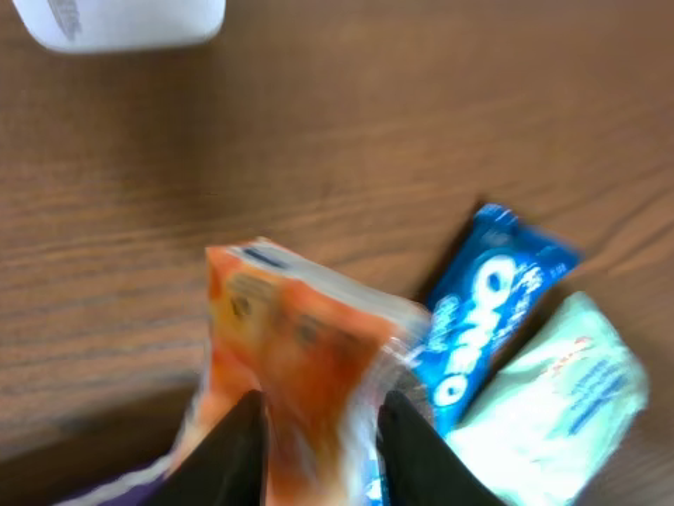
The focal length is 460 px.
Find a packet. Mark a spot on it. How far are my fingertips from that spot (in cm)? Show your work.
Where the fingertips would meet: at (314, 415), depth ≈ 9.5 cm
Packet: at (538, 435), depth ≈ 25.7 cm
Forward = object depth - fingertip depth = 25.7 - 9.5 = 16.2 cm
Right of the fingertips ≈ 12.5 cm
Down from the fingertips ≈ 6.9 cm
Straight-line distance = √(forward² + right² + down²) = √(16.2² + 12.5² + 6.9²) = 21.6 cm
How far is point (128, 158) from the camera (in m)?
0.226
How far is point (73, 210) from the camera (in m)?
0.217
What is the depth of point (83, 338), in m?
0.216
